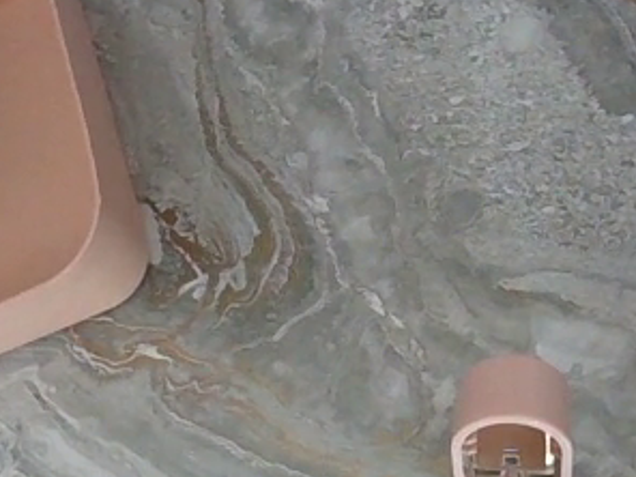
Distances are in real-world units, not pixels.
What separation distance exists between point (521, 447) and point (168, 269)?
12.6 centimetres

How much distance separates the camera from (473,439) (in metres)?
0.163

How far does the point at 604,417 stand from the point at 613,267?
40 mm

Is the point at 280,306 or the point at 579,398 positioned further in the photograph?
the point at 280,306

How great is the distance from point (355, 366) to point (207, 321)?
4.6 centimetres

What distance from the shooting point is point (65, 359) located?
24.8 centimetres

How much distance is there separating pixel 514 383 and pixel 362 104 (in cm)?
12.2

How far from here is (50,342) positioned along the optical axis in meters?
0.251

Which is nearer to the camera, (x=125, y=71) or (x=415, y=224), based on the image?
(x=415, y=224)

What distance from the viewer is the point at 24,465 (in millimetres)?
240

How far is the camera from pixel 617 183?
0.224 metres

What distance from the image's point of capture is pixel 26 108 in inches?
10.94

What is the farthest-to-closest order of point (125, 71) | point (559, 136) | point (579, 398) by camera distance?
point (125, 71), point (559, 136), point (579, 398)

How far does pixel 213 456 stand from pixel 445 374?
0.221 ft

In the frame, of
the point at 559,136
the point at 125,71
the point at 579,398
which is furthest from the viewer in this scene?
the point at 125,71

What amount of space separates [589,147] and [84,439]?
16.3 centimetres

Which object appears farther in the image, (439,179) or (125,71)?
(125,71)

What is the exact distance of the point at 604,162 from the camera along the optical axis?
227 mm

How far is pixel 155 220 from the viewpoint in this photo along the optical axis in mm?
255

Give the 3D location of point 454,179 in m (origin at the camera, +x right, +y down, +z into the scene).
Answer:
(0.038, -0.016, 0.236)

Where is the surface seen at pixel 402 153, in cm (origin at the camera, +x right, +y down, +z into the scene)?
(2.4, -2.4, 24.2)

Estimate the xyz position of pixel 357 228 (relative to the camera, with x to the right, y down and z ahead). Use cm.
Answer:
(1.1, -0.2, 23.8)

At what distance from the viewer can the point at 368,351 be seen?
0.226 meters
